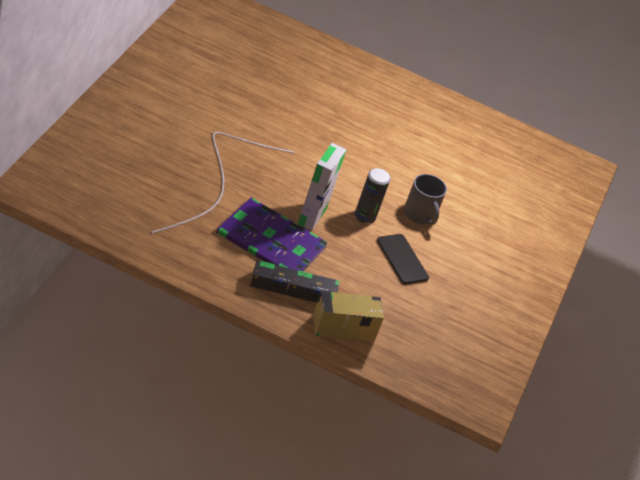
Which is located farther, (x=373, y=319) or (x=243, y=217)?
(x=243, y=217)

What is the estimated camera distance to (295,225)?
10.732 feet

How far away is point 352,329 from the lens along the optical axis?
305.5 cm

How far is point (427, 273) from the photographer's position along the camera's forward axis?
129.27 inches

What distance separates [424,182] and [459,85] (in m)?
1.565

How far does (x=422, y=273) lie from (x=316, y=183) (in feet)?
1.050

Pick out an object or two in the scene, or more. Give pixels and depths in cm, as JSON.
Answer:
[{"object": "can", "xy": [372, 196], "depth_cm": 329.0}, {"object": "mug", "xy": [425, 199], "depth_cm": 334.7}]

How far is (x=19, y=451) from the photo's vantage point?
3.418 metres

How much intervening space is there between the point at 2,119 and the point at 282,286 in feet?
2.267

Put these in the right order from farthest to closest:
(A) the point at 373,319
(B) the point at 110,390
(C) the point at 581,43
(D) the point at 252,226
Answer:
(C) the point at 581,43
(B) the point at 110,390
(D) the point at 252,226
(A) the point at 373,319

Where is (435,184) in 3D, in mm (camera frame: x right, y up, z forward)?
(274, 131, 3409)

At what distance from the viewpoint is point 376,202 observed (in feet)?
10.839

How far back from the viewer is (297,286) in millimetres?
3103

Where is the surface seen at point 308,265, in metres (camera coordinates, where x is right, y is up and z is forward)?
(-0.026, -0.057, 3.207)

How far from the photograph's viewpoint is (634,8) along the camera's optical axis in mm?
5550

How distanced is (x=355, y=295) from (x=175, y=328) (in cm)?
88.3

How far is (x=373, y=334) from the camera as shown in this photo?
10.081 feet

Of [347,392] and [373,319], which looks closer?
[373,319]
